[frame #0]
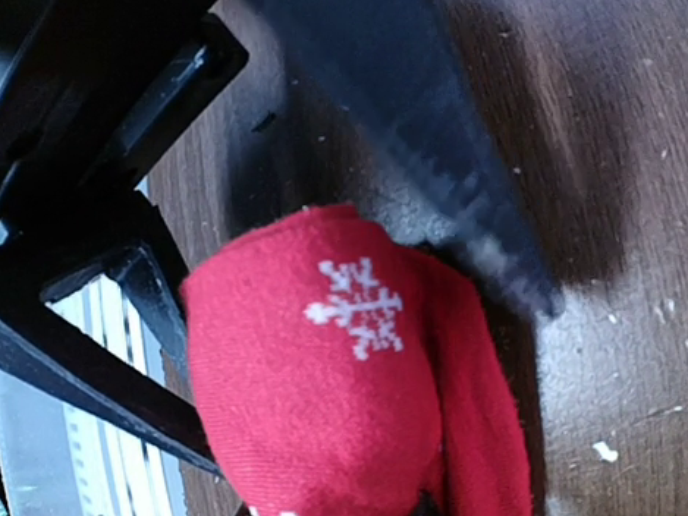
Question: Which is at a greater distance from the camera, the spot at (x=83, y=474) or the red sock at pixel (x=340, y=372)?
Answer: the spot at (x=83, y=474)

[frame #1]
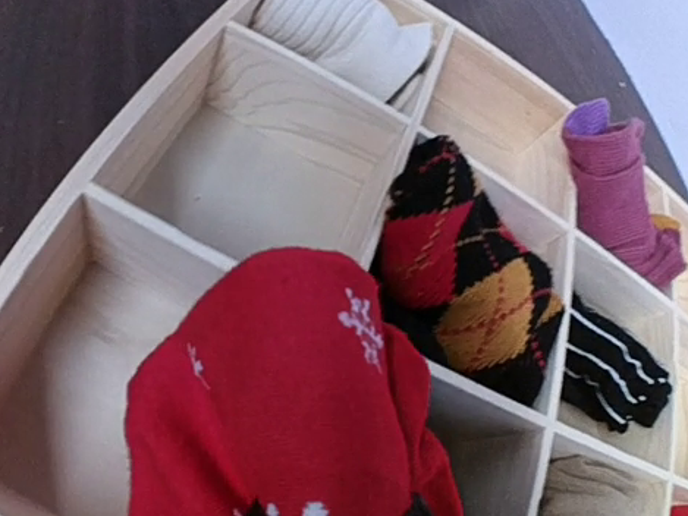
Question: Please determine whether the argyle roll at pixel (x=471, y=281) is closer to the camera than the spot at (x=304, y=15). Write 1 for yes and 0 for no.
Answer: 1

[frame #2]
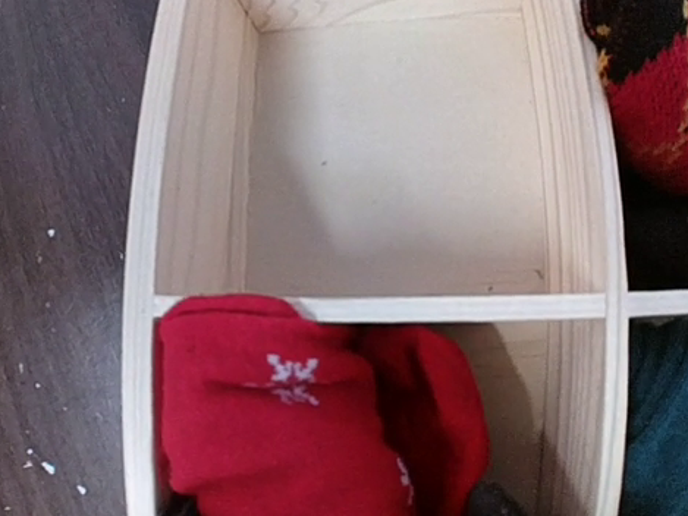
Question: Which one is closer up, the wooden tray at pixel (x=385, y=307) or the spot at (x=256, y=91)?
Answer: the wooden tray at pixel (x=385, y=307)

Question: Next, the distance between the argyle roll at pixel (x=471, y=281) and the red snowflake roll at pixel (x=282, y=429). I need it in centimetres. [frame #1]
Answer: ~9.9 centimeters

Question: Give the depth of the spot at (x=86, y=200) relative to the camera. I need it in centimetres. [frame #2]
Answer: ~14.9 centimeters

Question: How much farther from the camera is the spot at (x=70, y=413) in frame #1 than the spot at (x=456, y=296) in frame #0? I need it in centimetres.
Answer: 5.8 centimeters

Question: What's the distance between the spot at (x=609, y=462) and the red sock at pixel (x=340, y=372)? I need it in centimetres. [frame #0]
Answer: ~4.8 centimeters

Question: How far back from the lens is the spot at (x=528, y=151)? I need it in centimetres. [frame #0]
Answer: ~8.1 centimeters

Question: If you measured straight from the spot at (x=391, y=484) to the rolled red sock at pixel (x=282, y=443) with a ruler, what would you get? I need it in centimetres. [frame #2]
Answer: ~2.0 centimeters

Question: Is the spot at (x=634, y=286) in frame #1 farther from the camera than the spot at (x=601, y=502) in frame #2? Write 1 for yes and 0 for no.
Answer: 1

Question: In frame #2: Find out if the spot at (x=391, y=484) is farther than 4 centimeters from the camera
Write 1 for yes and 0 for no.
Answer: 1

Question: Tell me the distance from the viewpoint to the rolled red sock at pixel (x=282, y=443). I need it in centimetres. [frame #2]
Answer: ~7.7 centimeters

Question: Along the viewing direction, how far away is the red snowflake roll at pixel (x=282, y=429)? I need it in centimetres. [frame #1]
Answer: ~7.3 centimeters

